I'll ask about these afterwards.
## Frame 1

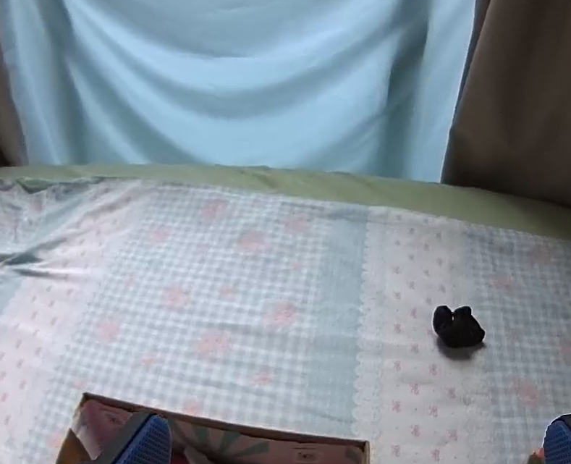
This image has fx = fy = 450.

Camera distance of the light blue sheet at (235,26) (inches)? roughly 38.4 inches
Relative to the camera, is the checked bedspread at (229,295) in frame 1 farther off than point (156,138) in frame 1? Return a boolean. false
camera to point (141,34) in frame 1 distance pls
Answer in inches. roughly 40.0 inches
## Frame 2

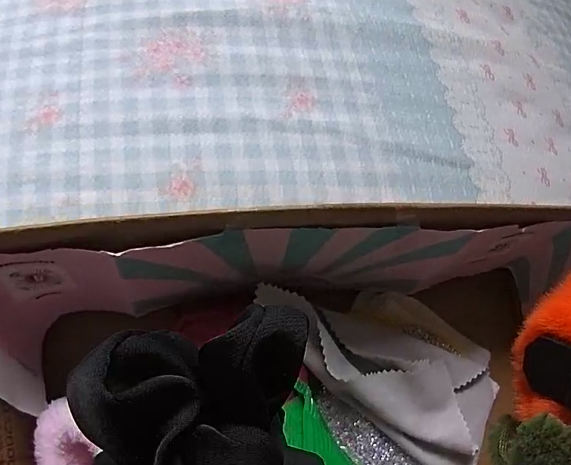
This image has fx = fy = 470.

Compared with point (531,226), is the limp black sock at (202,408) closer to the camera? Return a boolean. true
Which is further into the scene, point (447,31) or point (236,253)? point (447,31)
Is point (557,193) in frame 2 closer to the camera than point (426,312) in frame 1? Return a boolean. true
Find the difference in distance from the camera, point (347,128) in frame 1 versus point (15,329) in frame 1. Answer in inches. roughly 18.1 inches
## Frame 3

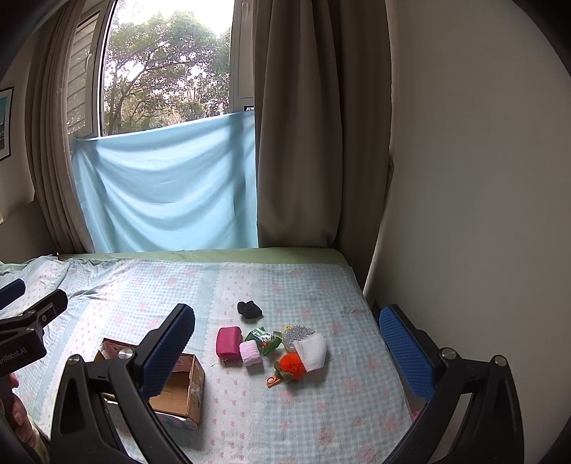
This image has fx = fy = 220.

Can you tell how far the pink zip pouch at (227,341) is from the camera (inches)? roughly 21.9 inches
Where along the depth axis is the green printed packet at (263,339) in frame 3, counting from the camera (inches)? roughly 21.9 inches
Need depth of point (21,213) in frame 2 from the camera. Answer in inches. roughly 9.4 inches
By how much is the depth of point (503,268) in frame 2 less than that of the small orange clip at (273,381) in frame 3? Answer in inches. 7.9 inches
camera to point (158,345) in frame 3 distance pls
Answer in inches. roughly 2.8 inches
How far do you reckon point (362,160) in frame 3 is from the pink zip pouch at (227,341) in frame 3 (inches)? roughly 32.6 inches
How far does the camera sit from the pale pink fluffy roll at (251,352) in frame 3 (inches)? roughly 20.7 inches
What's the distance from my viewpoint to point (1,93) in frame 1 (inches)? roughly 39.1 inches
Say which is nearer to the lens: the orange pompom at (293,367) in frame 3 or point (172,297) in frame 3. the orange pompom at (293,367) in frame 3
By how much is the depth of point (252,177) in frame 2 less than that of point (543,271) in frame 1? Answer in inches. 15.7 inches
